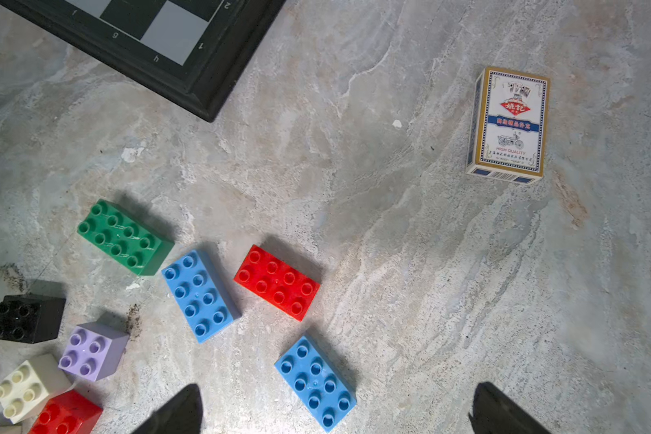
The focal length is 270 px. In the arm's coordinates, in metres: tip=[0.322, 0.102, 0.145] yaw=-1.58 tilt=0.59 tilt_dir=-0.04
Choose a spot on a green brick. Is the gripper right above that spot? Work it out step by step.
Green brick: pixel (137, 246)
Spot straight below the gripper: (330, 327)
Offset right in the picture ≈ -0.157 m
Offset up in the picture ≈ 0.060 m
Picture right, in the arm's axes = (cos(yaw), sin(yaw)) = (cos(-1.58), sin(-1.58)) = (-0.009, -1.000)
Picture up, in the arm's axes = (-sin(yaw), cos(yaw)) = (1.000, -0.009)
Move = offset right · picture right + offset up · picture up = -0.157 · (-0.009, -1.000) + 0.060 · (1.000, -0.009) = (0.061, 0.156) m
Target = tip + move = (0.322, 0.102) + (0.061, 0.156) = (0.383, 0.258) m
Length of the move = √(0.061² + 0.156²) = 0.168 m
Lined up (within 0.02 m)? 0.168 ≥ 0.02, so no
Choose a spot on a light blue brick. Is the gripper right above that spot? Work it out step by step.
Light blue brick: pixel (202, 297)
Spot straight below the gripper: (330, 327)
Offset right in the picture ≈ -0.099 m
Offset up in the picture ≈ 0.023 m
Picture right, in the arm's axes = (cos(yaw), sin(yaw)) = (cos(-1.58), sin(-1.58)) = (-0.009, -1.000)
Picture up, in the arm's axes = (-sin(yaw), cos(yaw)) = (1.000, -0.009)
Move = offset right · picture right + offset up · picture up = -0.099 · (-0.009, -1.000) + 0.023 · (1.000, -0.009) = (0.024, 0.099) m
Target = tip + move = (0.322, 0.102) + (0.024, 0.099) = (0.346, 0.201) m
Length of the move = √(0.024² + 0.099²) = 0.102 m
Lined up (within 0.02 m)? 0.102 ≥ 0.02, so no
